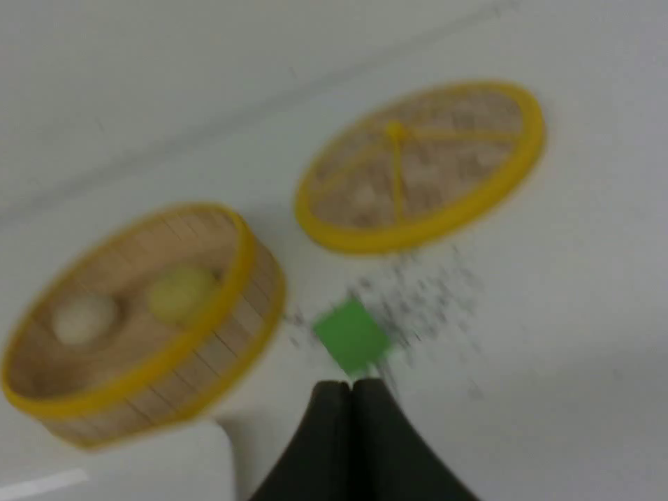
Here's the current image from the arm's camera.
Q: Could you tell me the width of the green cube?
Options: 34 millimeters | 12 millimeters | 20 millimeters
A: 34 millimeters
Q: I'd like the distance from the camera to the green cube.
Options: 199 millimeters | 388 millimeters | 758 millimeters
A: 388 millimeters
